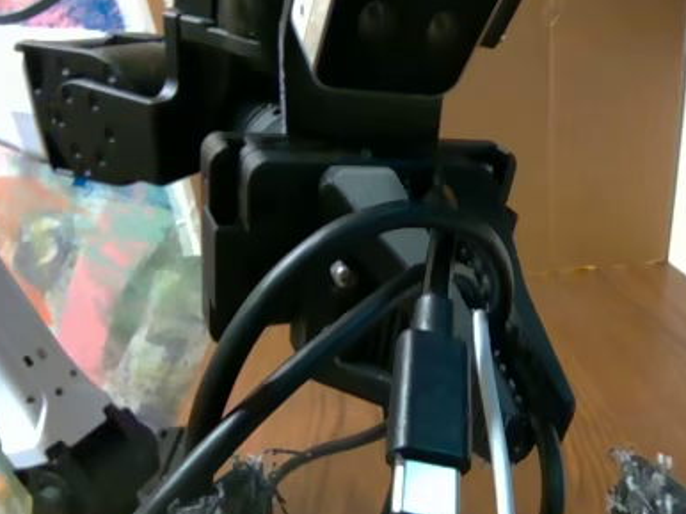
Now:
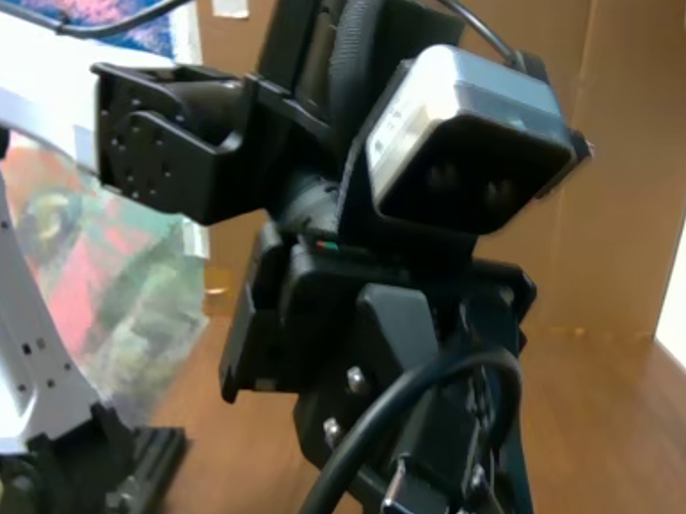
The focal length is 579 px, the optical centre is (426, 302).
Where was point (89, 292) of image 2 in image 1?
[98, 309]
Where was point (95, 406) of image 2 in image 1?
[108, 408]
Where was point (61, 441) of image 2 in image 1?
[79, 447]
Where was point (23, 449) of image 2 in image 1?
[44, 459]
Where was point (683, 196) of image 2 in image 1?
[675, 113]
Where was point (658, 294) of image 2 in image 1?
[664, 218]
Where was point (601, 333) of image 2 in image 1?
[612, 267]
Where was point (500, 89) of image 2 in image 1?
out of view
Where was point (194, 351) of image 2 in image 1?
[209, 349]
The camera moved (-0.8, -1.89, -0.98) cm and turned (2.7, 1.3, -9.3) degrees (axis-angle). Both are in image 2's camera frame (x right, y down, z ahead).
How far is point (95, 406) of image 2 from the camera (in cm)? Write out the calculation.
In image 1: (108, 408)
Lens distortion: small
Corrected for the turn = (108, 408) rotated by (-2.7, -1.3, 9.3) degrees = (73, 383)
Shift in y = 383 - 406 = -23 px
Pixels from centre = 383 - 302 = 81 px
Depth = (focal length × move down - pixels from centre × move ahead) / shift = (579 × (-1.89) - 81 × (-0.98)) / (-23) = (-1094.31 - (-79.38)) / (-23) = -1014.93 / (-23) = 44.1 cm
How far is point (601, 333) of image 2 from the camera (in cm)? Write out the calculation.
In image 1: (612, 267)
Lens distortion: small
Corrected for the turn = (612, 267) rotated by (-2.7, -1.3, 9.3) degrees = (599, 324)
Shift in y = 324 - 333 = -9 px, too small to triangulate
Estimated depth ≈ 107.1 cm
